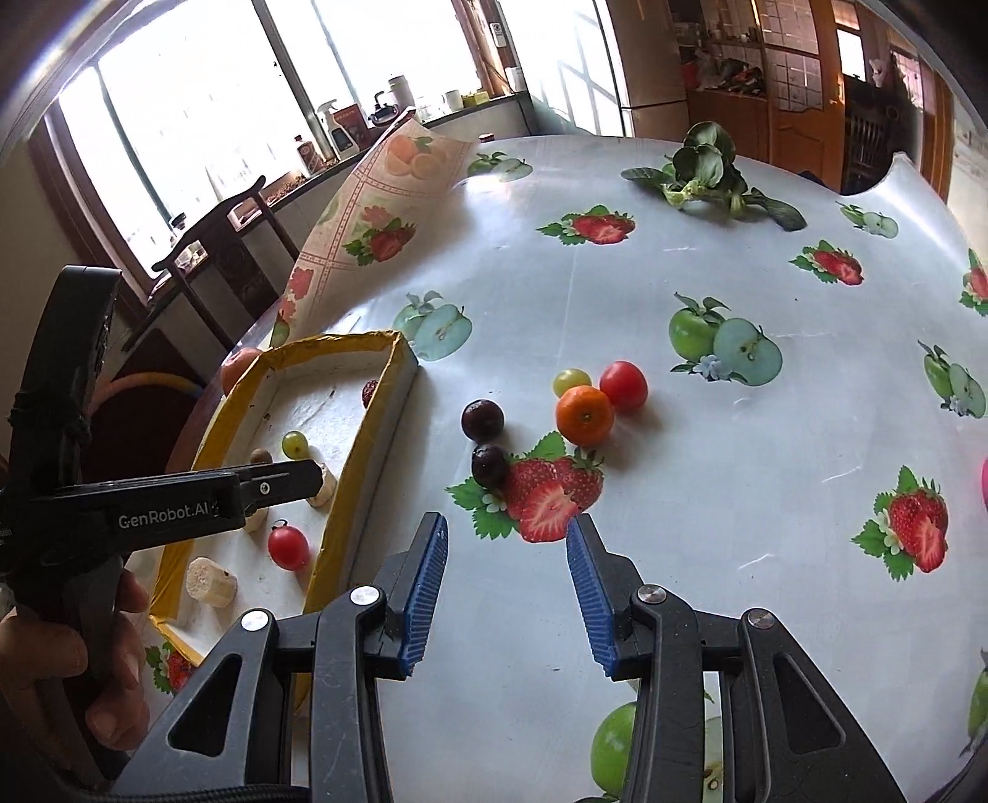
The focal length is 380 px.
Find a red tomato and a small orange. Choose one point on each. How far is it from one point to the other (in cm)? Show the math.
Red tomato: pixel (625, 386), depth ≈ 22.8 cm
Small orange: pixel (585, 414), depth ≈ 21.7 cm
Difference in the image plane ≈ 3.4 cm
Depth difference = 22.8 - 21.7 = 1.1 cm
Straight-line distance = √(difference in the image plane² + depth difference²) = √(3.4² + 1.1²) = 3.6 cm
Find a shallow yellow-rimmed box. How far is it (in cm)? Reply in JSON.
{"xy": [307, 386], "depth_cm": 35.0}
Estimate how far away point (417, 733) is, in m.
0.149
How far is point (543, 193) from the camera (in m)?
0.375
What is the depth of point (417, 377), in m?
0.315
